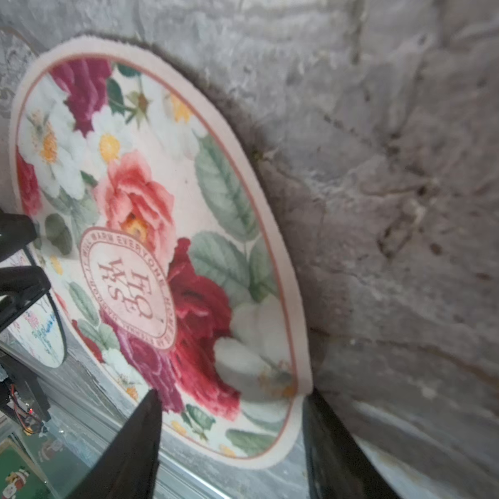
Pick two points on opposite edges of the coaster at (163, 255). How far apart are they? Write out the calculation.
Physical span ≈ 17.6 cm
Edges: (60, 46), (269, 465)
Span in the image = √((269 − 60)² + (465 − 46)²) = 468 px
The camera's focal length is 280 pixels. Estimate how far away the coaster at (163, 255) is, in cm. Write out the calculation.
Distance from the camera = focal length × physical span / span in the image = 280 × 17.6 / 468 = 10.5 cm
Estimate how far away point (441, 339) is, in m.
0.066
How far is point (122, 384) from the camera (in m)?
0.181
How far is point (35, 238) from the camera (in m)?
0.164
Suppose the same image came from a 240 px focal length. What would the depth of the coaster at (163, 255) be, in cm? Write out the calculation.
Distance from the camera = focal length × physical span / span in the image = 240 × 17.6 / 468 = 9.0 cm
